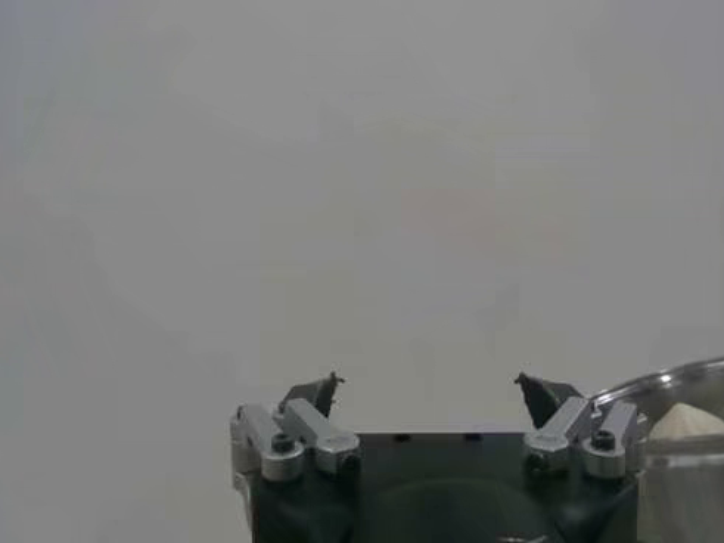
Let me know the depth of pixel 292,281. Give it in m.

Roughly 0.595 m from the viewpoint.

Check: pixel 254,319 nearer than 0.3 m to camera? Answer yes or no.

no

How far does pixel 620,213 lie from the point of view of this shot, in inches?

About 23.4 in from the camera.

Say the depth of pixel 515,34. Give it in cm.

Approximately 59.2 cm.

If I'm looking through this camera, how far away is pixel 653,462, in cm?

Roughly 28.1 cm.

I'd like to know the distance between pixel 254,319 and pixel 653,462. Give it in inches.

17.5 in or so.

